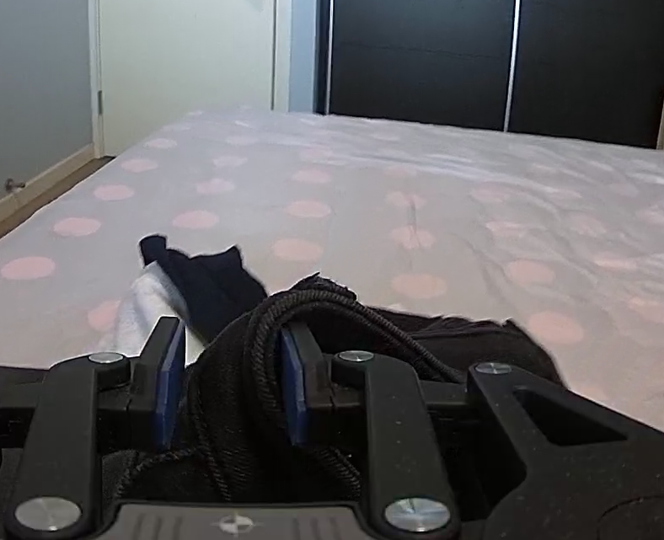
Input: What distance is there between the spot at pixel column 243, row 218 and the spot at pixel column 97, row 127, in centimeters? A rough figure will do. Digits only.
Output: 192
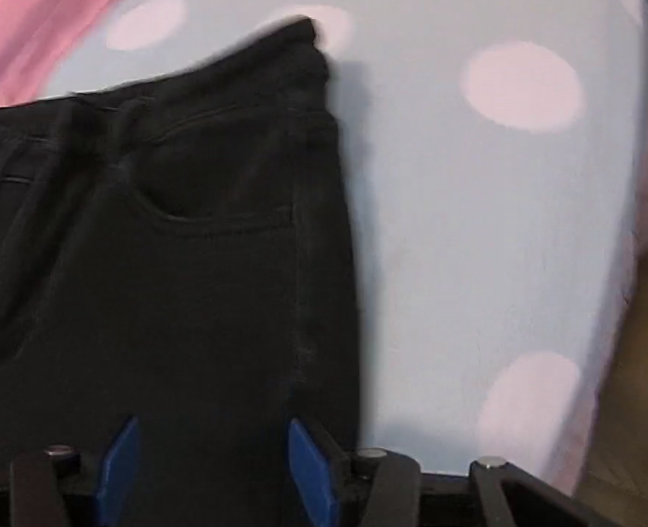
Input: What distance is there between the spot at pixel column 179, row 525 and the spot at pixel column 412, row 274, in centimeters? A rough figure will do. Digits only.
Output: 14
